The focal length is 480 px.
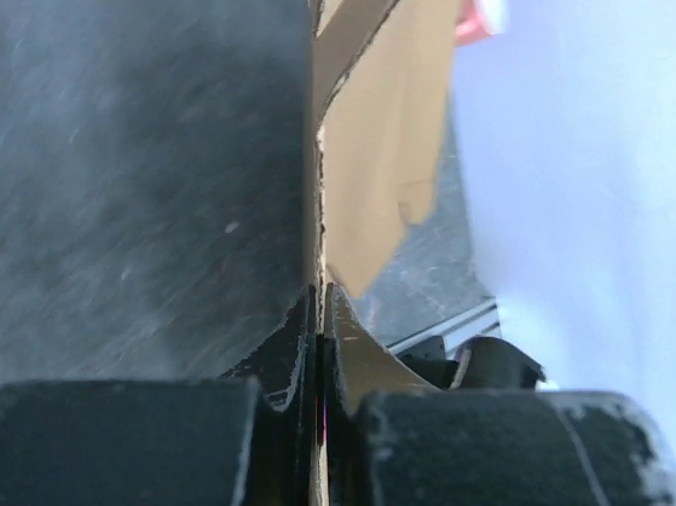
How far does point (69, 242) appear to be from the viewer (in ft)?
0.951

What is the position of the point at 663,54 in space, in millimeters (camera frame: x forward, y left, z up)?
(607, -419, 256)

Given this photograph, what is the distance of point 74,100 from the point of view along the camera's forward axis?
0.978 ft

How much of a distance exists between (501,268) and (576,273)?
0.364 ft

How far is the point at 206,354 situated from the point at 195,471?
0.344 metres

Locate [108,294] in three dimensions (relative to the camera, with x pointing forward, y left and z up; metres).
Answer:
(0.305, 0.150, -0.027)

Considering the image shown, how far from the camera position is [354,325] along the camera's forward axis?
0.112 meters

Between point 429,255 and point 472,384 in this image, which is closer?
point 472,384

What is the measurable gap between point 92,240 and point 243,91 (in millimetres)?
190

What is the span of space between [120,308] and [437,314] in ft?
1.402

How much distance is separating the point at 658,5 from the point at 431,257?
43.6 centimetres

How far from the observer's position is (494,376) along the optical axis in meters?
0.452

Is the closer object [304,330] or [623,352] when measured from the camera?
[304,330]

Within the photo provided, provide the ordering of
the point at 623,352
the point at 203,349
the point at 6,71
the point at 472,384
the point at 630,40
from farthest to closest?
the point at 623,352
the point at 630,40
the point at 472,384
the point at 203,349
the point at 6,71

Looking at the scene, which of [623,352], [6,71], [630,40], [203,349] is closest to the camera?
[6,71]

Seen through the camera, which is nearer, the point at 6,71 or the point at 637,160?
the point at 6,71

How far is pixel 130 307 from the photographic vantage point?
0.316m

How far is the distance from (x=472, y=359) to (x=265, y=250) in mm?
231

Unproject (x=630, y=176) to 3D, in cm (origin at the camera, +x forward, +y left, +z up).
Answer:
(64.6, -39.8, 10.4)

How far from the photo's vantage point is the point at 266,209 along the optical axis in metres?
0.418

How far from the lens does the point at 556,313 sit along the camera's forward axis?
729mm

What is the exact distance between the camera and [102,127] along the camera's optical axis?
0.311 m

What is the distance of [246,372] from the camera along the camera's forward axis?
0.086 meters
